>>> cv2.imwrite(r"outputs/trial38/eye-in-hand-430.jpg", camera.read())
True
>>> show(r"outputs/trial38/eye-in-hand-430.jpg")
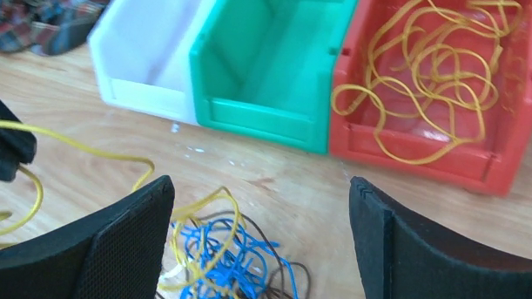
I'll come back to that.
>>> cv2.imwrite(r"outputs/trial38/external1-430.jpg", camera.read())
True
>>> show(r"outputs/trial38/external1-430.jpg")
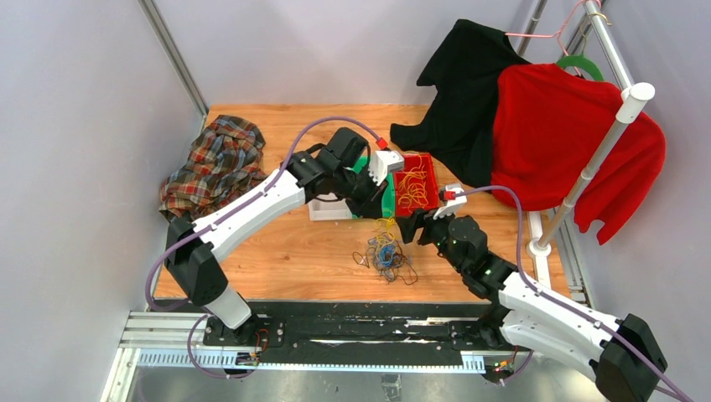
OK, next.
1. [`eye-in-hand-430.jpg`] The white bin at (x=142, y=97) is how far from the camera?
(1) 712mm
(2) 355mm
2
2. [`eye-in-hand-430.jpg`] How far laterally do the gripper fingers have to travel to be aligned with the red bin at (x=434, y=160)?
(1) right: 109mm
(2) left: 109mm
1
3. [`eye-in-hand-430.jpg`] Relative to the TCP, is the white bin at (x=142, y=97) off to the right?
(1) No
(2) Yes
1
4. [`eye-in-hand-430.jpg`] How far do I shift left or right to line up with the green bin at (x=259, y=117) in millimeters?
Left: 8mm
